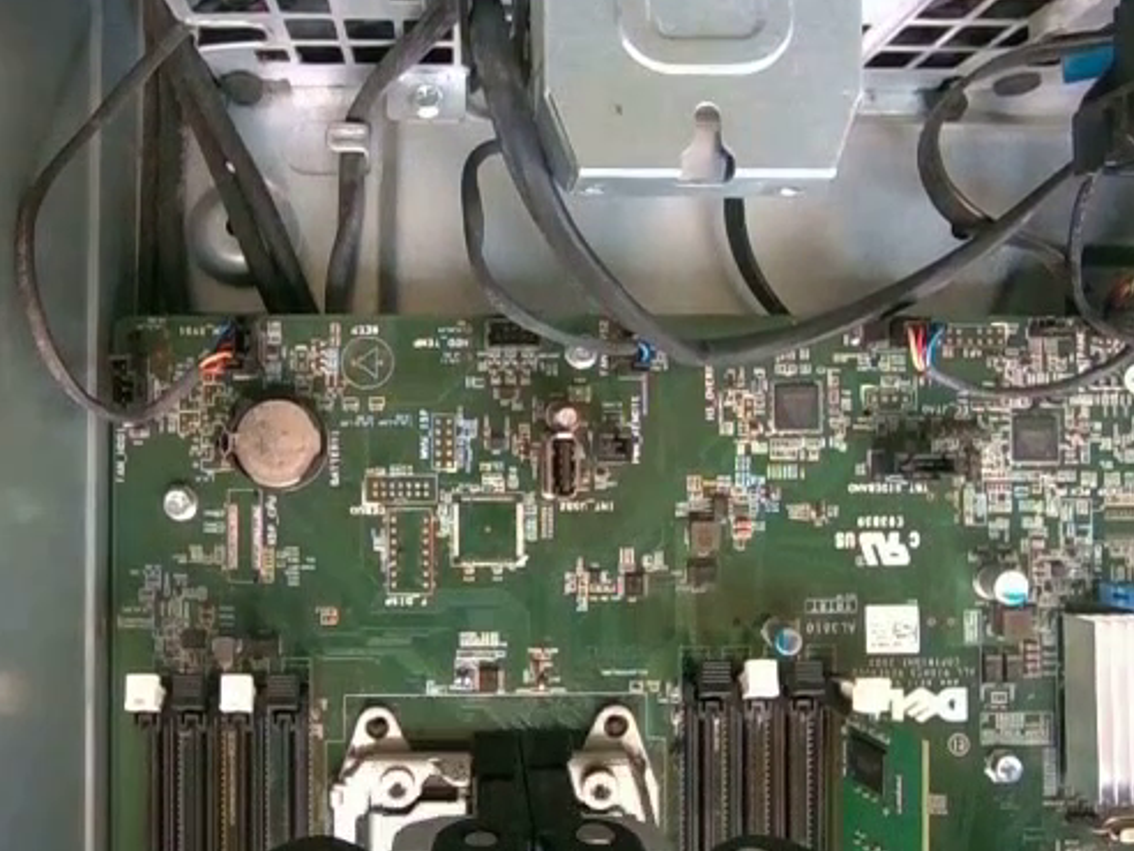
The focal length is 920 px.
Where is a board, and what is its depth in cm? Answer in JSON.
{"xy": [466, 570], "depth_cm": 21.5}
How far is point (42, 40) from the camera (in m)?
0.18
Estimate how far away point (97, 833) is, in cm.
20.8
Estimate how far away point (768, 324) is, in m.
0.22
